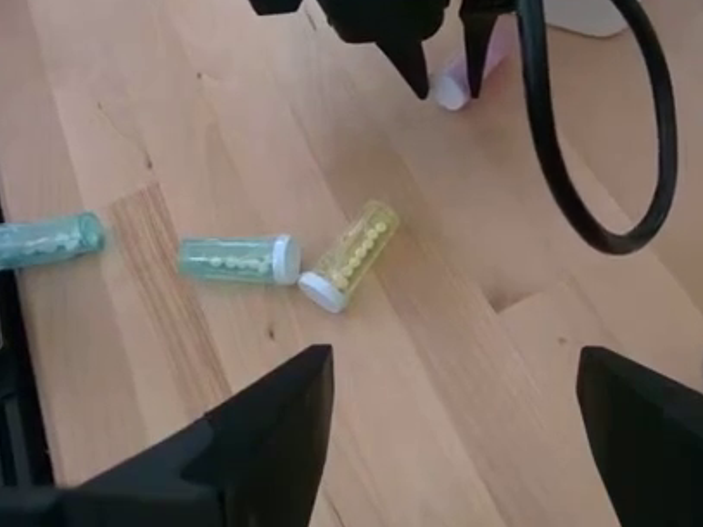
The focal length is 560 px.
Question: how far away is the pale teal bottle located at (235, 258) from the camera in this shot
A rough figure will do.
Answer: 308 mm.

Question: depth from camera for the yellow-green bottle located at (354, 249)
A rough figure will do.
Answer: 306 mm.

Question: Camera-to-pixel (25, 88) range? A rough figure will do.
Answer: 420 mm.

